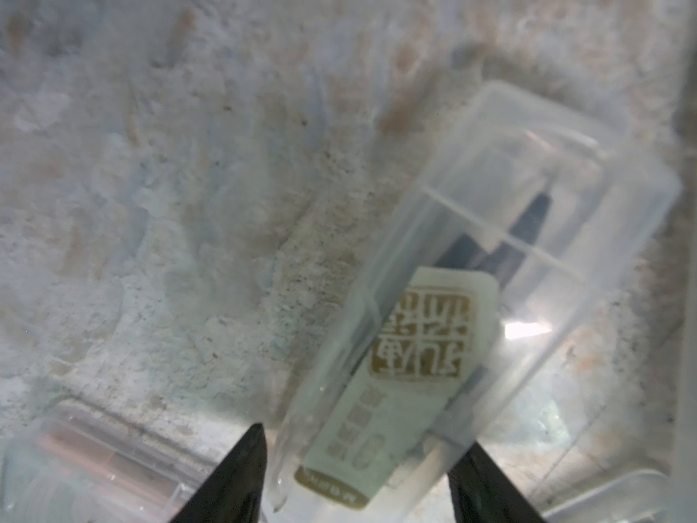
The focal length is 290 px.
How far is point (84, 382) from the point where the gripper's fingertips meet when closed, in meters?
0.096

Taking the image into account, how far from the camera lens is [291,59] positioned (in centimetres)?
6.5

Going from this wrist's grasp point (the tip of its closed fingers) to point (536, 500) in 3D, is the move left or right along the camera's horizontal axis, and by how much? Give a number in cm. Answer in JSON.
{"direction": "right", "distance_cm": 6.2}

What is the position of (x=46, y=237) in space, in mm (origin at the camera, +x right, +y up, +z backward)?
(-87, 6, -87)

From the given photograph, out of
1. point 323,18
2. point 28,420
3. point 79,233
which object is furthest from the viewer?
point 28,420

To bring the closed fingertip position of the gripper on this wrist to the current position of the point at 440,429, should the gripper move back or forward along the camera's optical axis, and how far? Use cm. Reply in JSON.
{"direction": "back", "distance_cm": 2.7}

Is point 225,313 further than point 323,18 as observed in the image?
Yes

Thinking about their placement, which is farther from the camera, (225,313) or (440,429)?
(225,313)

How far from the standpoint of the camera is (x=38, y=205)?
8.4cm

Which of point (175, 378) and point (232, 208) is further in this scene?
point (175, 378)

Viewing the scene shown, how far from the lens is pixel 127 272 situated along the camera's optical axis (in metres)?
0.088

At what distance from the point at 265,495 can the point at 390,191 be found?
0.101m

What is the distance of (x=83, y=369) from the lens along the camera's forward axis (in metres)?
0.102

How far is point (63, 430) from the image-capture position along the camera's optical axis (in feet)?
0.351

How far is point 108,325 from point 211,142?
66mm

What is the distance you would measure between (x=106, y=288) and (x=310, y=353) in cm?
6.4

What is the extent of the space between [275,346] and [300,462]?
0.030 meters

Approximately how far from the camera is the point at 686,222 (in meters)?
0.065

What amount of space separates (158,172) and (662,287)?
0.427 feet

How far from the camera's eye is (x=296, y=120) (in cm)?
6.9

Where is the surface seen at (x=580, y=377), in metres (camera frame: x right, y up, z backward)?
(0.066, -0.031, -0.081)

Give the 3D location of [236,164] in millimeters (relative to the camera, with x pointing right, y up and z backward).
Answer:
(-28, 22, -74)

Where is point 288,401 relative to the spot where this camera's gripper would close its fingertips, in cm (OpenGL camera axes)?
(-2.2, 0.9, -0.2)

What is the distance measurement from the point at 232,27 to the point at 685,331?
12.9 cm

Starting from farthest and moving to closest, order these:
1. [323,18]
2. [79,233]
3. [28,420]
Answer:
[28,420]
[79,233]
[323,18]

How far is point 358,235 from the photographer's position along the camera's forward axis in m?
0.076

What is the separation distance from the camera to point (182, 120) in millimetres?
72
